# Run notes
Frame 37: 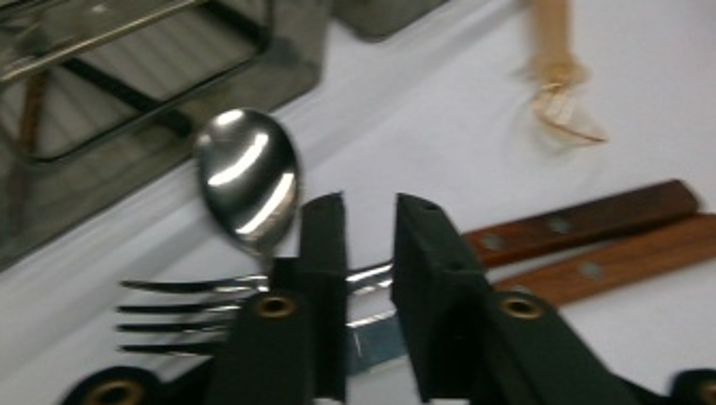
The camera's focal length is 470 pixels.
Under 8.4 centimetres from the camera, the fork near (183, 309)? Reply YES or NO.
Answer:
NO
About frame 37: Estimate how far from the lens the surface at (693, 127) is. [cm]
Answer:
21.8 centimetres
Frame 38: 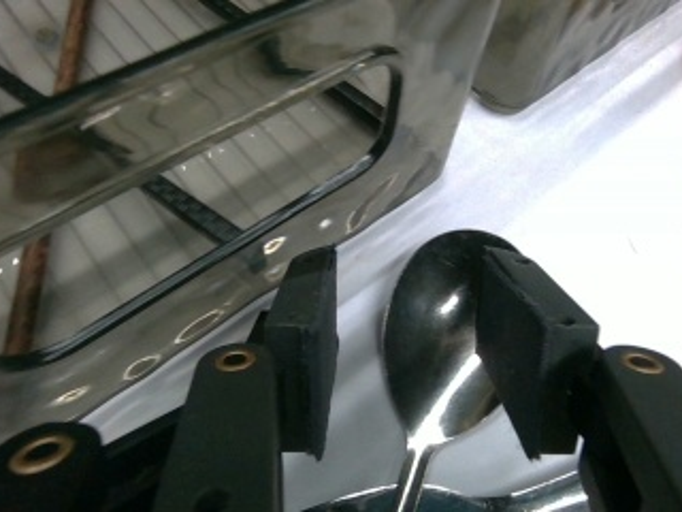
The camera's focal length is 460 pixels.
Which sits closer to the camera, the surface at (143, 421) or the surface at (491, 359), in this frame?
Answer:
The surface at (491, 359)
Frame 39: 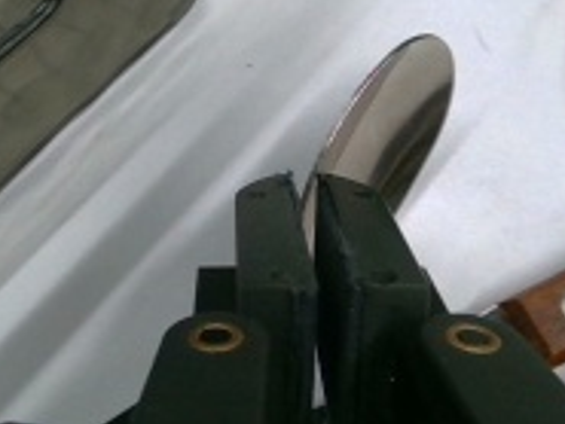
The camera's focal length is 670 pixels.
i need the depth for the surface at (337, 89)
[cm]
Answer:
14.0 centimetres
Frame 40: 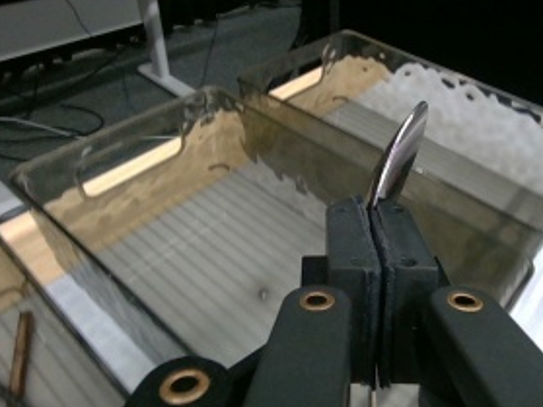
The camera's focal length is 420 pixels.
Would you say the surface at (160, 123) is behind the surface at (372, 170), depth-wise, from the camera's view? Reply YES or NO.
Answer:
YES
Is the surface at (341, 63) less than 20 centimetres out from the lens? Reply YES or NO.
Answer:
NO
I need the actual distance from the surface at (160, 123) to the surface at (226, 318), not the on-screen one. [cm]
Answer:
14.8 centimetres
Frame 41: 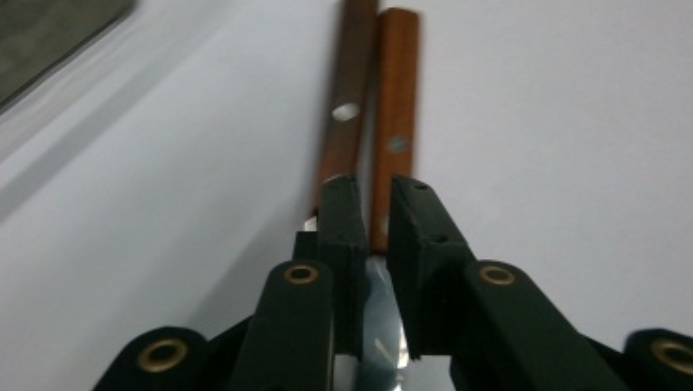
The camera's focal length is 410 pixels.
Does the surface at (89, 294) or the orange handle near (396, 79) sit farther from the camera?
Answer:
The orange handle near (396, 79)
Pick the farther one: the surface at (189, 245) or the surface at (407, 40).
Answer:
The surface at (407, 40)
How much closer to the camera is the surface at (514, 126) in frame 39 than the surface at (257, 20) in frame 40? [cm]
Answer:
215.6 centimetres
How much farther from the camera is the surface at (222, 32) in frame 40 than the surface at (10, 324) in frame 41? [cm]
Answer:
205.8 centimetres
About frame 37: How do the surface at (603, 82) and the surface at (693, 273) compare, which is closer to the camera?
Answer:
The surface at (693, 273)
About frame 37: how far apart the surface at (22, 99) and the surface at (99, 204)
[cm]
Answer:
6.5 centimetres
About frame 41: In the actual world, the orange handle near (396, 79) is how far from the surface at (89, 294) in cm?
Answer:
11.9 centimetres
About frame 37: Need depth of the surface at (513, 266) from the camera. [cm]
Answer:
16.0 centimetres
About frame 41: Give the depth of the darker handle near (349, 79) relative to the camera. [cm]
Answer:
14.2 centimetres
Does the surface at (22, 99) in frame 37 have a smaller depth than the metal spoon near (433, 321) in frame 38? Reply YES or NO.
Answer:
NO
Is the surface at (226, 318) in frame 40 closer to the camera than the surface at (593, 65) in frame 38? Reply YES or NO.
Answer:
NO
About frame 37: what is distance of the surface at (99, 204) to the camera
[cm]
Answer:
14.9 centimetres
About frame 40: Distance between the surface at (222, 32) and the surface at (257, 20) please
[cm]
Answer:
24.3 centimetres
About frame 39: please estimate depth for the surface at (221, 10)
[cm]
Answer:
14.7 centimetres
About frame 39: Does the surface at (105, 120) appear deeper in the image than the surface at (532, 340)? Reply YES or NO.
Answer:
YES
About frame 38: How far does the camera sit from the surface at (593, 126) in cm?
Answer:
15.9 centimetres
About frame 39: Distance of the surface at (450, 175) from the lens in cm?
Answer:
13.4 centimetres
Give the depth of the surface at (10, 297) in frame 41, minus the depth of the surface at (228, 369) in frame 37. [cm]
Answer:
5.7 centimetres
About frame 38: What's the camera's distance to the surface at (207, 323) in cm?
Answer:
11.5 centimetres
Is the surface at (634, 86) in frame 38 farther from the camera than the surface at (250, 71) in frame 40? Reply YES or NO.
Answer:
NO
